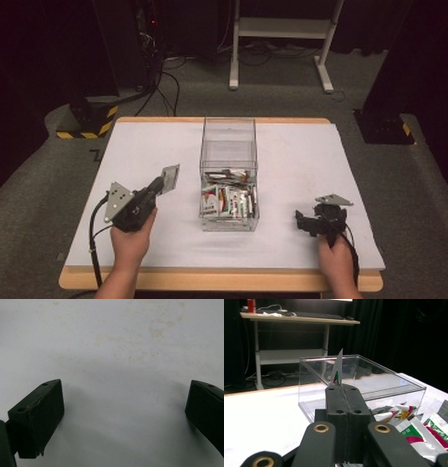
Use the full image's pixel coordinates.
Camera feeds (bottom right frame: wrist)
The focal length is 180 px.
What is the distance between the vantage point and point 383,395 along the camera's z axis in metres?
0.264

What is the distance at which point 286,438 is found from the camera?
0.311m

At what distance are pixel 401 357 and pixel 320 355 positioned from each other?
0.888 metres

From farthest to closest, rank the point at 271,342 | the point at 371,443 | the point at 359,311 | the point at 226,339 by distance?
the point at 359,311 > the point at 271,342 > the point at 226,339 > the point at 371,443

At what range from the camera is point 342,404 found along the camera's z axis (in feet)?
0.300

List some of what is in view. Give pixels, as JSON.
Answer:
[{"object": "packet", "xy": [338, 367]}, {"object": "box", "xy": [396, 383]}]

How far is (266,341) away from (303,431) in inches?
66.72

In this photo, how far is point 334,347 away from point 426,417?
86.14 inches

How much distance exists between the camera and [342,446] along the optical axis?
82 mm

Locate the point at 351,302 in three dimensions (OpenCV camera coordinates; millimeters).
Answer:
(178, -945, 2187)

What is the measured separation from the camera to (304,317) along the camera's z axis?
152.5cm

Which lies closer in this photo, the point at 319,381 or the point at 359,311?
the point at 319,381

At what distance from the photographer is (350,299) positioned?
1936mm

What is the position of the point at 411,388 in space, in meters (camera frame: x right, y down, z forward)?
(0.122, 0.010, 0.302)

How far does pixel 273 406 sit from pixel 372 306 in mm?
2217

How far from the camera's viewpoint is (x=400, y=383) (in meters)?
0.342

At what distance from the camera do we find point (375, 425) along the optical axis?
0.247ft

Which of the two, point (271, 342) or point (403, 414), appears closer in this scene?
point (403, 414)
